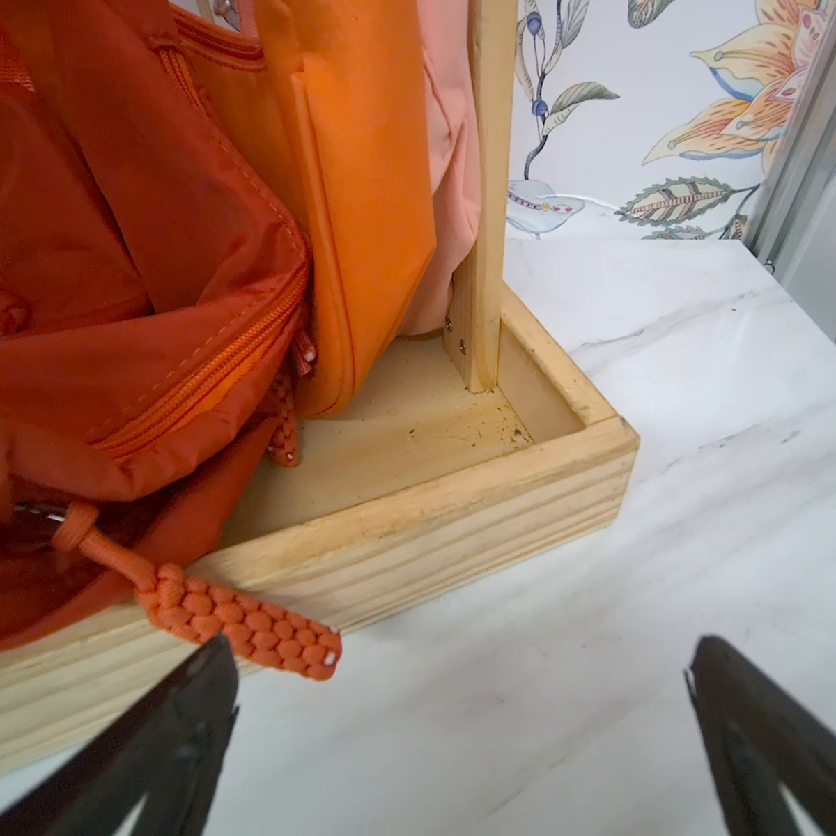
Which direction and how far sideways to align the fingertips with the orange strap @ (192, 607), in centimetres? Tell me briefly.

Close to 7.2 centimeters to the left.

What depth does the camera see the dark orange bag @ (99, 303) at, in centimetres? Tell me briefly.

Depth: 21.7 centimeters.

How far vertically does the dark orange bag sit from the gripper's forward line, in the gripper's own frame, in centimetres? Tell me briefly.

Shift 2.9 centimeters up to line up.

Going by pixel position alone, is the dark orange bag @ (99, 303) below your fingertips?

No.

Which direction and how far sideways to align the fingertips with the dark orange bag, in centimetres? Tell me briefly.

Roughly 17.0 centimeters to the left.

